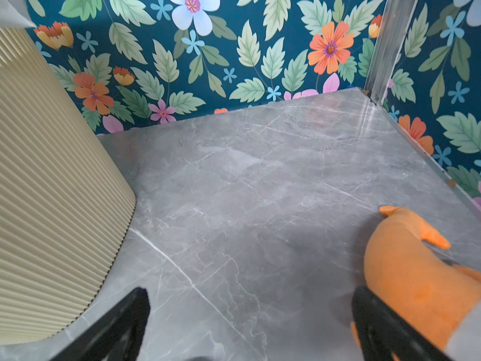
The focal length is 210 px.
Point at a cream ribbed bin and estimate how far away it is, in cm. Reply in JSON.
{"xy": [18, 192], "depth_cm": 16.0}
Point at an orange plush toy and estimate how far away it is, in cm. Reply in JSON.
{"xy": [412, 275], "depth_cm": 15.2}
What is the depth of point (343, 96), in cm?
42.7
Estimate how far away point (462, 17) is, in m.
0.28
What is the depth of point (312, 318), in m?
0.19
